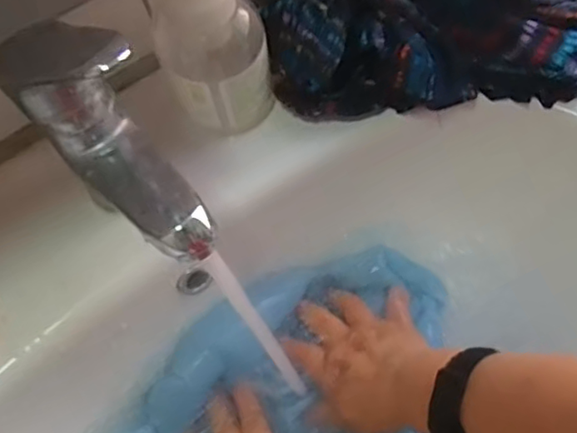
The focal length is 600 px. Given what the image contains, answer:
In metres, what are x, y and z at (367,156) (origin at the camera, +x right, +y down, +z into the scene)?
(0.071, -0.049, 0.521)

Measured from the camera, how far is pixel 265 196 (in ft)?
1.731

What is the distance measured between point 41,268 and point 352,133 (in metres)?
0.260

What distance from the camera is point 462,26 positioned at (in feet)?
1.369

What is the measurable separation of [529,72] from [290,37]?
0.167m

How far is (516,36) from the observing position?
0.410 meters

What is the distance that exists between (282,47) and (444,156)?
0.542ft

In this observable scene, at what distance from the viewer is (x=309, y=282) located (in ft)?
1.642

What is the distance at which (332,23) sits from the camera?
0.415m

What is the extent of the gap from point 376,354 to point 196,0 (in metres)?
0.258

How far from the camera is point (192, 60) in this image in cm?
39.9

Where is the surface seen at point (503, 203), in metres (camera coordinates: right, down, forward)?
(0.178, -0.010, 0.476)

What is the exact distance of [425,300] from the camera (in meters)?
0.490

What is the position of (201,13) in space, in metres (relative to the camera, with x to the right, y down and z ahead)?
(-0.047, -0.116, 0.379)

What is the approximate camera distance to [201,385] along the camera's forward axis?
44.9 centimetres

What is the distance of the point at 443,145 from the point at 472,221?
6.8cm

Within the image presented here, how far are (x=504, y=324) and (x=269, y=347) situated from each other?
0.691ft

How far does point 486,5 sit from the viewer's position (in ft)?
1.343

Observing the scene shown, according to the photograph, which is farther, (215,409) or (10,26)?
(215,409)
